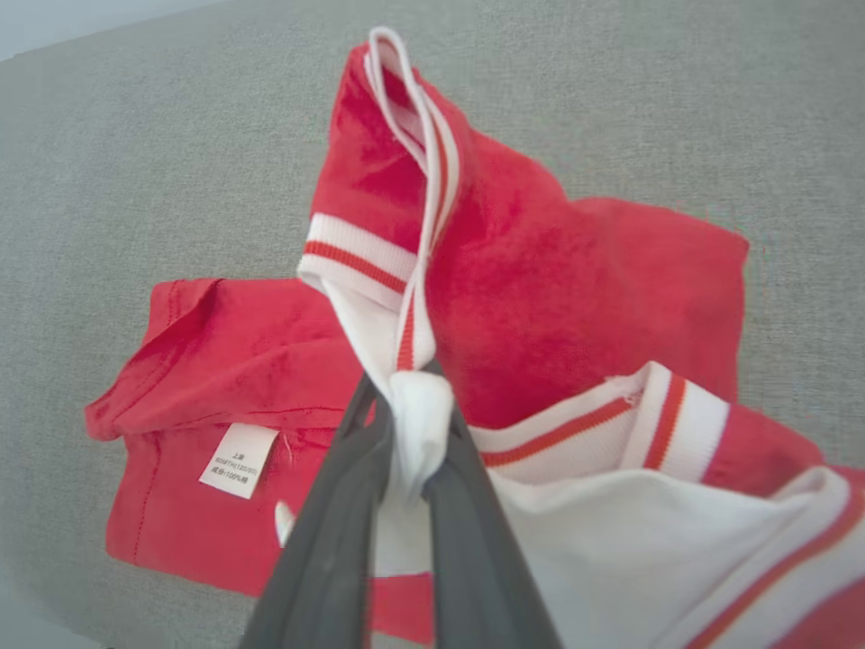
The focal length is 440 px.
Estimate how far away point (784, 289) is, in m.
0.180
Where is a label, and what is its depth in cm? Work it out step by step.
Position in the image: (234, 467)
Endpoints: (224, 490), (251, 424)
Apparent size = sqrt((251 - 224)^2 + (490 - 424)^2) = 71 px
Physical size: about 3.3 cm
Depth = focal length * physical size / apparent size = 440 * 3.3 / 71 = 20.5 cm
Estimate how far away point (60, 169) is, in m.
0.321
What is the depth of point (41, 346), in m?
0.274
